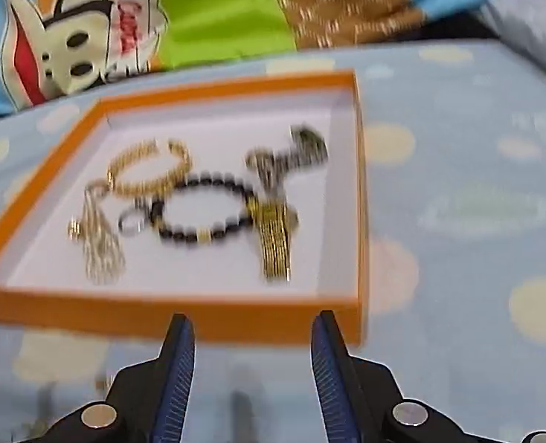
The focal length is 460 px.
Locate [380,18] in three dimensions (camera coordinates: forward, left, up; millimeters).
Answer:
(446, -115, 213)

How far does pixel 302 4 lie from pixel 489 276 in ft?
1.21

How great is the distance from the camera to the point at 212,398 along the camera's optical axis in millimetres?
174

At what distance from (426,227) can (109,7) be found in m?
0.43

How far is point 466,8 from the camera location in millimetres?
419

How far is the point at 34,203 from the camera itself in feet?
0.90

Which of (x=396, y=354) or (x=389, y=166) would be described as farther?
(x=389, y=166)

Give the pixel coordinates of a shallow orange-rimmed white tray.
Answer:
(168, 307)

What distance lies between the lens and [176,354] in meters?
0.10

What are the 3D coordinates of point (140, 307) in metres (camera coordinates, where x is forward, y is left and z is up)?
(0.182, 0.054, -0.035)

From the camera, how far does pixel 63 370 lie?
19.4 cm

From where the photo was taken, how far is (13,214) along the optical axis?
0.25 meters

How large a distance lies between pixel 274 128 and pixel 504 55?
241 millimetres

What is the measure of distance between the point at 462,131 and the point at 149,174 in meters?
0.21

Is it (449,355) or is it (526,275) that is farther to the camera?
(526,275)

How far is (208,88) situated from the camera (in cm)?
33.8

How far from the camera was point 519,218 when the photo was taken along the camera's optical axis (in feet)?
0.72

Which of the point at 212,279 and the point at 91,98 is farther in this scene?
the point at 91,98
